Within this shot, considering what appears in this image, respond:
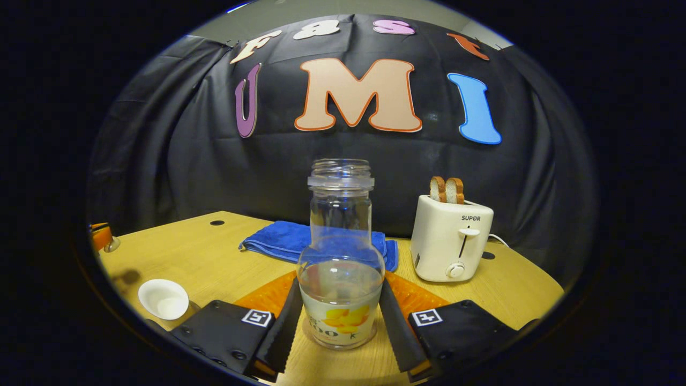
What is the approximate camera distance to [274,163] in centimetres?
52.7

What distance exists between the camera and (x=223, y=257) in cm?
29.9

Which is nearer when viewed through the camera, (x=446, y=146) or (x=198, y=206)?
(x=446, y=146)

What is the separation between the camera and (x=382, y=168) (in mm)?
459

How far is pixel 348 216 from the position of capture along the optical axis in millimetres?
93

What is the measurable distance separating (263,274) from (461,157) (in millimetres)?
591

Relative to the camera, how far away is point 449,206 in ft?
0.80

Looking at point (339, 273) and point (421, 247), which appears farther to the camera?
point (421, 247)

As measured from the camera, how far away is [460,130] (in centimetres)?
38.2

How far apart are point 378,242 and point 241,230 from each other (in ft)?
1.39

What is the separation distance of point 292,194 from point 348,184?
48.0 centimetres

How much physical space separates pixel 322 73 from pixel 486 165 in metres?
0.63

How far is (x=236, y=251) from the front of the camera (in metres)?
0.34

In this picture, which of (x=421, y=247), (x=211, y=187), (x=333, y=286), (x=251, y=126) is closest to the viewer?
(x=333, y=286)

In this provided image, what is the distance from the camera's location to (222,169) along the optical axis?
23.02 inches

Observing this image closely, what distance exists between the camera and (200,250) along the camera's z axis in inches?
11.77

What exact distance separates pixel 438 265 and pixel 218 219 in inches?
28.77

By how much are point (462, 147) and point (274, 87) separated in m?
0.68

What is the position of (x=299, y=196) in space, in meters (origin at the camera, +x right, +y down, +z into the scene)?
(-0.140, -0.005, 0.537)

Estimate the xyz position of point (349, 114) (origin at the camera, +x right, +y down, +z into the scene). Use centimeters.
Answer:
(1.9, -27.3, 44.4)

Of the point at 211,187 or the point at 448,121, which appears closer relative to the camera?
the point at 448,121

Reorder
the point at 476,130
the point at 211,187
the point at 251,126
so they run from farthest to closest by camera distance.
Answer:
the point at 211,187 → the point at 251,126 → the point at 476,130

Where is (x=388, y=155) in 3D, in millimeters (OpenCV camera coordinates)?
(126, -132, 449)
